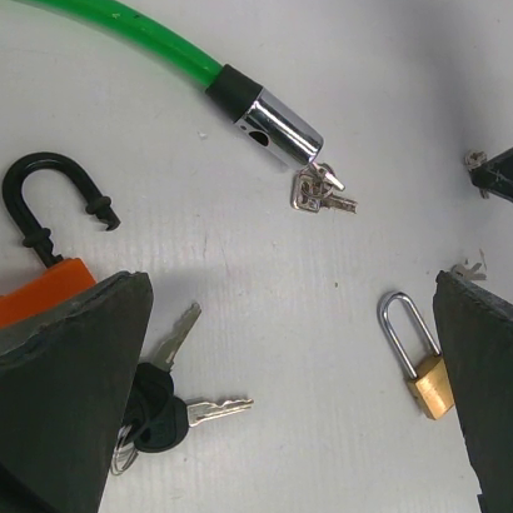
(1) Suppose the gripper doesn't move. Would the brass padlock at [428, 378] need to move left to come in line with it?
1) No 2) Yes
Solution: 2
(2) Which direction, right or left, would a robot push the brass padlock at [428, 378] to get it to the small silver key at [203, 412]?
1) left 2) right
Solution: 1
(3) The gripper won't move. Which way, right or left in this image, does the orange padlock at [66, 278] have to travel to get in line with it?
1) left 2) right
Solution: 2
